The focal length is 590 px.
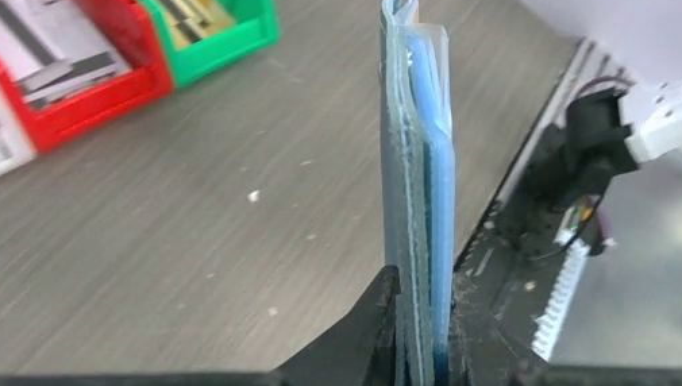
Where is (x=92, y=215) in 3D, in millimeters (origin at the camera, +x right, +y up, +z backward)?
(-189, -18, -483)

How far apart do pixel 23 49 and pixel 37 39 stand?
14mm

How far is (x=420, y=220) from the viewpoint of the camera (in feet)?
0.321

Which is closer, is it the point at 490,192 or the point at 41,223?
the point at 41,223

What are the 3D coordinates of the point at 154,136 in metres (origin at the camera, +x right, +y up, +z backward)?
(-0.156, 0.047, -0.529)

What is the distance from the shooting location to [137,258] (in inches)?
18.89

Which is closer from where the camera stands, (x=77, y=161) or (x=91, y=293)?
(x=91, y=293)

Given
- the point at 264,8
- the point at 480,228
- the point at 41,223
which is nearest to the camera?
the point at 41,223

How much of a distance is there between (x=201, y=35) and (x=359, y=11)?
199mm

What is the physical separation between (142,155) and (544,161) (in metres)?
0.415

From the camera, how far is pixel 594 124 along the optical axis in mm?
548

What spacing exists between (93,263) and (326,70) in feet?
0.978

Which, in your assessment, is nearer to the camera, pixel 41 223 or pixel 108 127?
pixel 41 223

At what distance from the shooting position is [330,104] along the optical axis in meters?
0.613

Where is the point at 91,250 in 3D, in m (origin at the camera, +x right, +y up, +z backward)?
(-0.186, -0.044, -0.471)

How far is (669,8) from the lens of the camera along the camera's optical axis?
2.403ft

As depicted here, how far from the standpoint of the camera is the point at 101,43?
0.525m

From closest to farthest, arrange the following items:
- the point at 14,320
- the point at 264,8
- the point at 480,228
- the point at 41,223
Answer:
the point at 14,320 → the point at 41,223 → the point at 264,8 → the point at 480,228

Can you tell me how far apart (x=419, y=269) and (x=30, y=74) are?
0.475 metres

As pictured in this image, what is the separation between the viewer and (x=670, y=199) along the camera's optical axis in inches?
29.61

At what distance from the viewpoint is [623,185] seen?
728 millimetres

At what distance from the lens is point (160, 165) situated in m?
0.520

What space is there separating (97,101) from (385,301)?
424 millimetres
